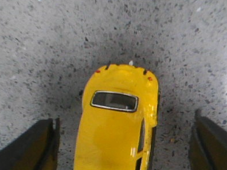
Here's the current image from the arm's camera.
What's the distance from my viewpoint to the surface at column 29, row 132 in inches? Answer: Approximately 3.9 inches
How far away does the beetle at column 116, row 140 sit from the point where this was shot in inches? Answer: Approximately 5.8 inches
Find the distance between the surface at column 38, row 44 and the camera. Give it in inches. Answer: Approximately 8.1 inches
